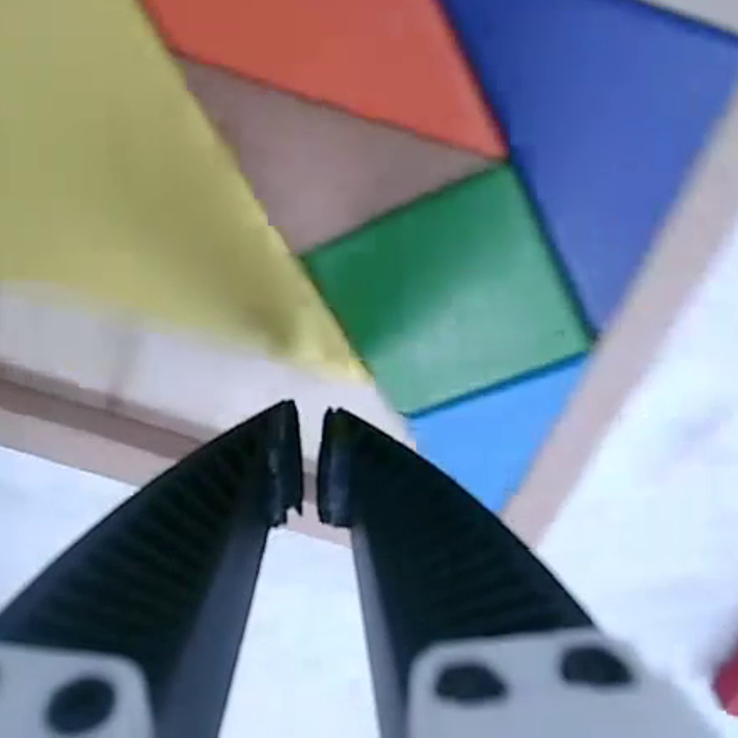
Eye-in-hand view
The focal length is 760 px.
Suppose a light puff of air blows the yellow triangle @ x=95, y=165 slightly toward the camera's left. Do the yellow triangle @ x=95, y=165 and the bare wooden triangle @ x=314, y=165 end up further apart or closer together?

further apart

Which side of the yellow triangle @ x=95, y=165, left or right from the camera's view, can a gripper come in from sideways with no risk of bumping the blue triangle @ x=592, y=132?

left

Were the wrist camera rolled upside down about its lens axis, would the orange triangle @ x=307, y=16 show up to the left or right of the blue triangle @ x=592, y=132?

right

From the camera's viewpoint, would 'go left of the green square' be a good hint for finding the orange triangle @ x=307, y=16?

yes

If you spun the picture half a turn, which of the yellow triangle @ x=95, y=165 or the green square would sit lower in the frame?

the yellow triangle

